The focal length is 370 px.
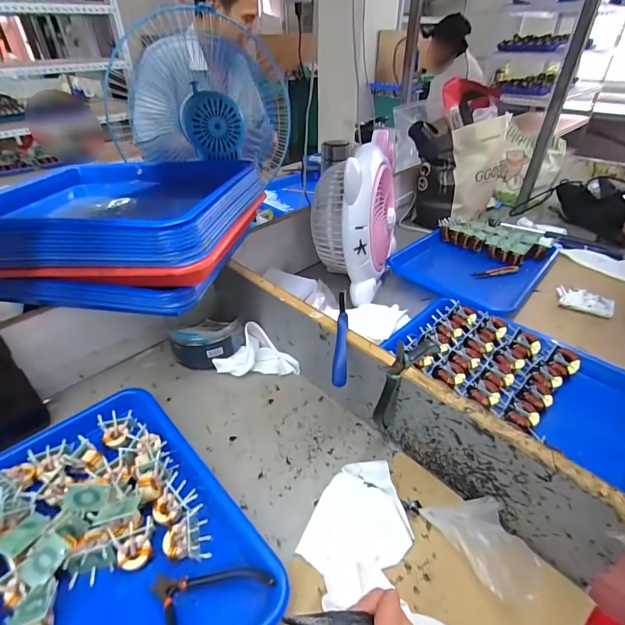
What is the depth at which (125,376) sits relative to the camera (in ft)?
1.81

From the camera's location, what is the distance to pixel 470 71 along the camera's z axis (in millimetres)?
2159

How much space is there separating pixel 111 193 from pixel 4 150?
1584mm

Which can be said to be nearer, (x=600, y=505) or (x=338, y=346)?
(x=600, y=505)

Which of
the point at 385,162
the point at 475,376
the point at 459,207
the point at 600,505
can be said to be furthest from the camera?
the point at 459,207

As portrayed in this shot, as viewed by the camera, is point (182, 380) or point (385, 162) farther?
point (385, 162)

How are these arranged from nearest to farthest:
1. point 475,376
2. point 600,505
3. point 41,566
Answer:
point 600,505 → point 41,566 → point 475,376

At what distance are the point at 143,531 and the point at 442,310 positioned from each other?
1.677ft

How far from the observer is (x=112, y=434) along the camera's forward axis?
45.0cm

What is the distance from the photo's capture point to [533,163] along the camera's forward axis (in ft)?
3.01

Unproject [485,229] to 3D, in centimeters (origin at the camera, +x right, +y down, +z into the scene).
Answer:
(38.6, -18.6, 82.4)

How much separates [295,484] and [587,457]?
0.34 metres

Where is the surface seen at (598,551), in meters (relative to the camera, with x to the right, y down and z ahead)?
(0.235, 0.196, 0.303)

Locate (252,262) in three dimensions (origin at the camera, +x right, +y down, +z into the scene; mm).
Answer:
(-107, -89, 664)

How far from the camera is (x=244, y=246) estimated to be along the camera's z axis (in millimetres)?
642

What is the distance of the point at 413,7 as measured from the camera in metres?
0.98

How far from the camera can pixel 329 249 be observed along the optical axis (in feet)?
2.12

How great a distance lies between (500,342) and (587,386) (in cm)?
12.0

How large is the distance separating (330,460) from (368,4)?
2.76 m

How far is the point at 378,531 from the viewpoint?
1.203ft

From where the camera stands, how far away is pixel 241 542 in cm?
36.0

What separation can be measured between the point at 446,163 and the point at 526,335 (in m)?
0.48

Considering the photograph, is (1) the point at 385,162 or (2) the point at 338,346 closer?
(2) the point at 338,346
